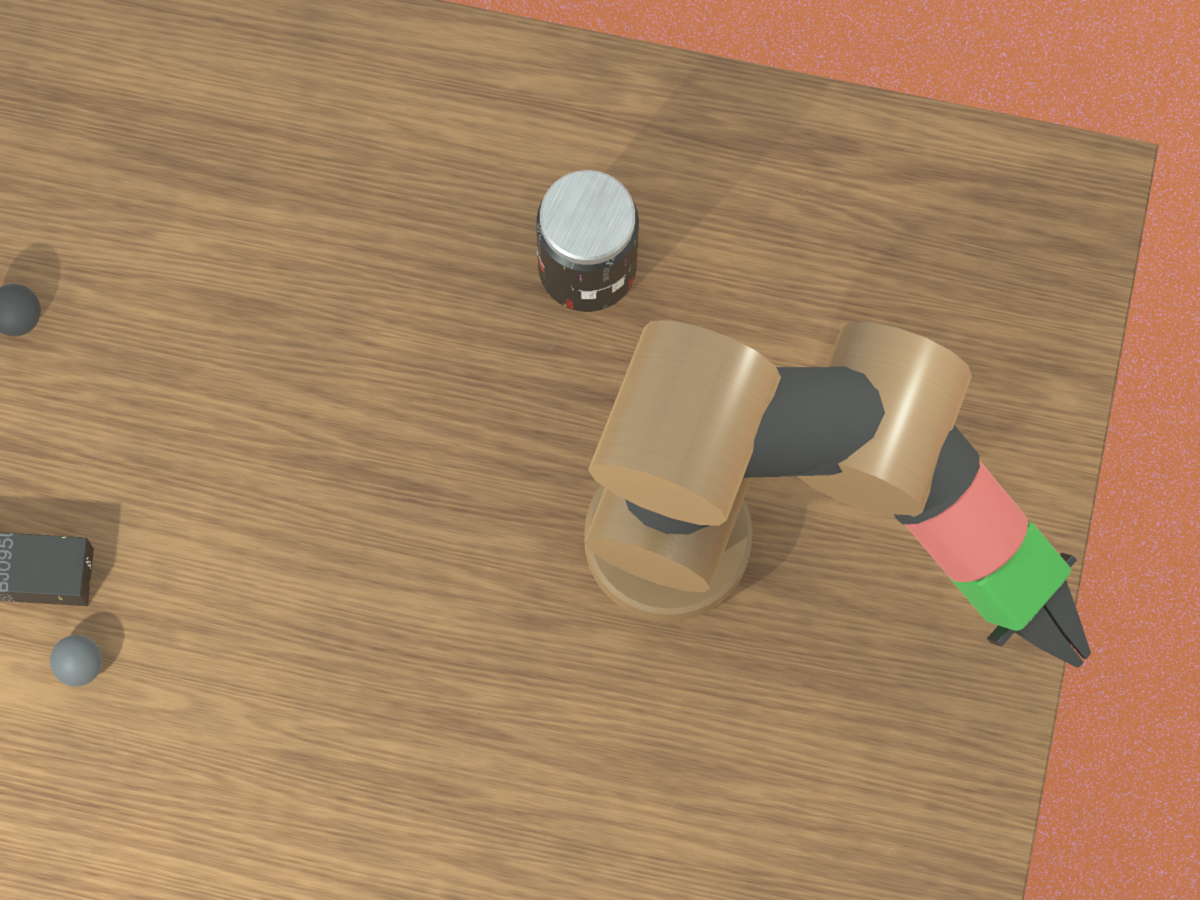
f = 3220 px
**Question:** What is the depth value of the spot at pixel (x=511, y=149)?
1) 8.7 ft
2) 16.0 ft
**Answer:** 1

**Question:** Not the pixel distance, the real one: how far is the spot at pixel (x=445, y=55) from the jar seen at (x=587, y=241)?
1) 0.9 ft
2) 0.4 ft
3) 3.6 ft
4) 1.8 ft
**Answer:** 1

**Question:** If I'm looking through this camera, how far away is the jar seen at (x=587, y=241)?
1) 4.3 ft
2) 15.6 ft
3) 8.2 ft
4) 29.7 ft
**Answer:** 3

**Question:** I want the one farther from the camera, the ball seen at (x=18, y=310) or the spot at pixel (x=1134, y=127).
1) the spot at pixel (x=1134, y=127)
2) the ball seen at (x=18, y=310)
**Answer:** 1

**Question:** Camera-to-spot at pixel (x=47, y=562) range?
1) 13.8 ft
2) 8.3 ft
**Answer:** 2

**Question:** Which is further into the scene, the spot at pixel (x=951, y=404) or the spot at pixel (x=445, y=55)?
1) the spot at pixel (x=445, y=55)
2) the spot at pixel (x=951, y=404)
**Answer:** 1

**Question:** Work out how far the ball seen at (x=18, y=310) is from the spot at pixel (x=1134, y=127).
1) 5.0 ft
2) 2.6 ft
3) 1.4 ft
4) 9.5 ft
**Answer:** 1

